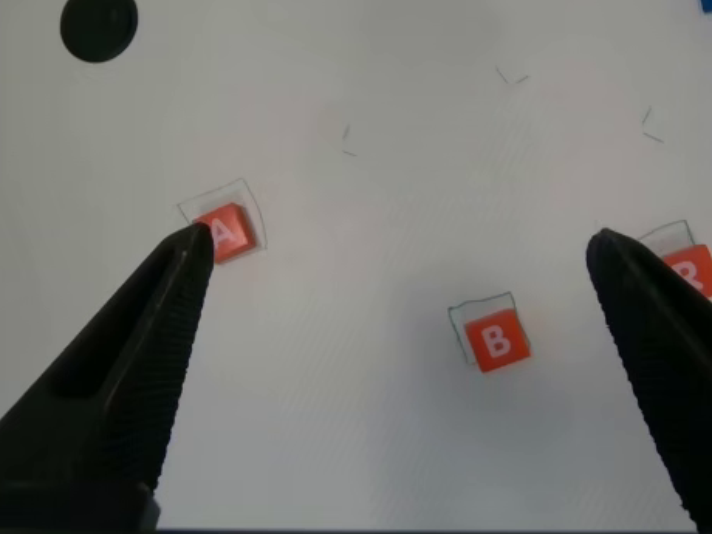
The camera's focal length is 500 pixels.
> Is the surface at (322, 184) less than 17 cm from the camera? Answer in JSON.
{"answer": false}
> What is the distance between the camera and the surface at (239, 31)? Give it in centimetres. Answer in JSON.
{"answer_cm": 33.4}
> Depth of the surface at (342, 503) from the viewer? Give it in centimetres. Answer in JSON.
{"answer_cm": 31.1}
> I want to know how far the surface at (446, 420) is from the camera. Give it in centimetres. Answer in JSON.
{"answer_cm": 30.6}
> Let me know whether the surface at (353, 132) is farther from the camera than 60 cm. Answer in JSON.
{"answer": false}
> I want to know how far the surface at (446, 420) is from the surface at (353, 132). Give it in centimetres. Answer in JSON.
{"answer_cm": 19.0}
